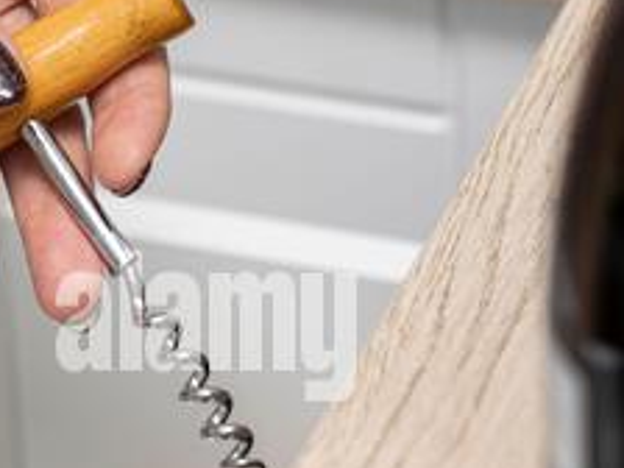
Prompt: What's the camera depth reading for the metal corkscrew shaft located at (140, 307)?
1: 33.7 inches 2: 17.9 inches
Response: 1

